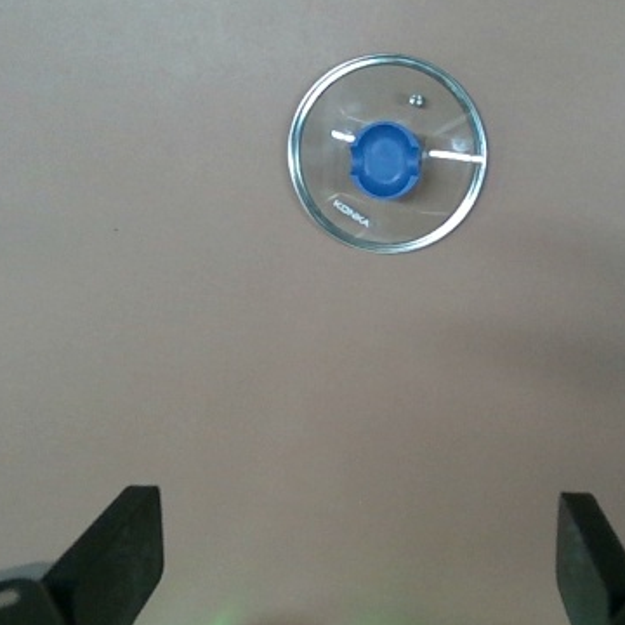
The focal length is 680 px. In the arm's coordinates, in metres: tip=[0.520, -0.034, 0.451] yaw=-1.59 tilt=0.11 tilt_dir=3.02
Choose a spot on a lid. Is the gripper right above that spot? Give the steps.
Lid: at (388, 138)
Spot straight below the gripper: (396, 249)
Gap right in the picture ≈ -0.004 m
Gap up in the picture ≈ 0.099 m
Picture right, in the arm's axes = (cos(yaw), sin(yaw)) = (cos(-1.59), sin(-1.59)) = (-0.019, -1.000)
Picture up, in the arm's axes = (-sin(yaw), cos(yaw)) = (1.000, -0.019)
Move = gap right × picture right + gap up × picture up = -0.004 × (-0.019, -1.000) + 0.099 × (1.000, -0.019) = (0.099, 0.002) m
New position = tip + move = (0.520, -0.034) + (0.099, 0.002) = (0.619, -0.032) m
Distance to move = √(0.099² + 0.002²) = 0.099 m
Lined up (within 0.02 m)? 0.099 ≥ 0.02, so no
